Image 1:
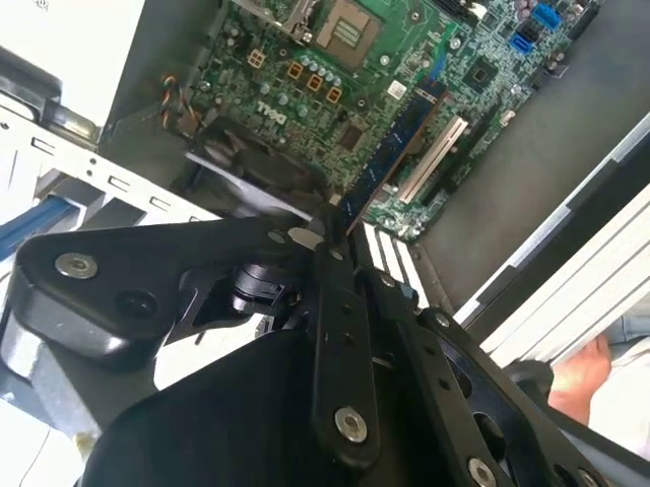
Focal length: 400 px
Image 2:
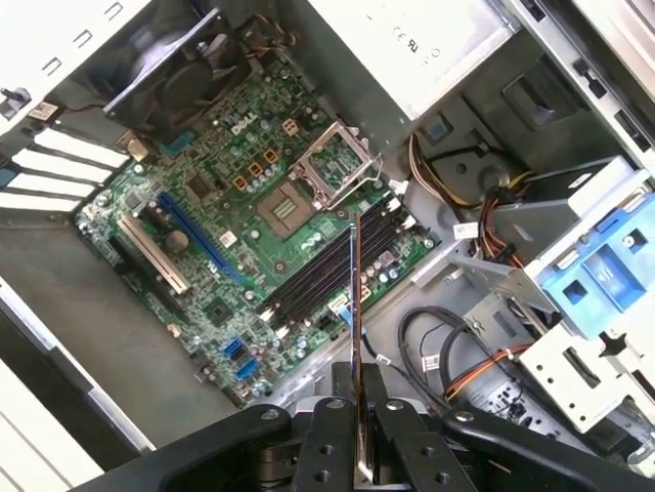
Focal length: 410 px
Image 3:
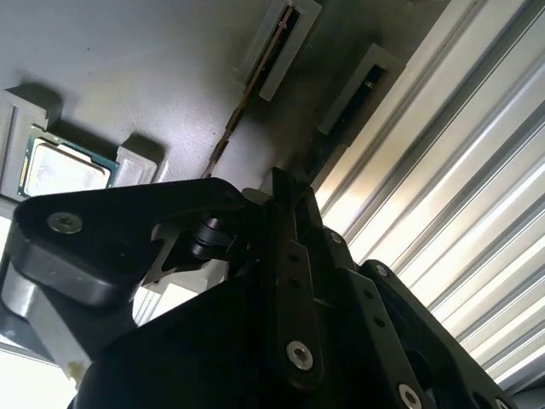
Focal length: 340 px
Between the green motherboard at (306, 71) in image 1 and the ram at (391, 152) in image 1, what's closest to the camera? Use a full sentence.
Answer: Of the green motherboard at (306, 71) in image 1 and the ram at (391, 152) in image 1, the lower depth value goes to the ram.
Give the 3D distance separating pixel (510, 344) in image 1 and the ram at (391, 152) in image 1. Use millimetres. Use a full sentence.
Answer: The 3D distance between pixel (510, 344) in image 1 and the ram at (391, 152) in image 1 comes to 442 millimetres.
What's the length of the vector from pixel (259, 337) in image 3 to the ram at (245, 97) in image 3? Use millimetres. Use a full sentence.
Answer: Taking depth into account, pixel (259, 337) in image 3 and the ram at (245, 97) in image 3 are 102 millimetres apart.
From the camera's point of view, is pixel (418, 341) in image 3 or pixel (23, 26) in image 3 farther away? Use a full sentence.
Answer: Between pixel (23, 26) in image 3 and pixel (418, 341) in image 3, the object deeper in the scene is pixel (23, 26) in image 3.
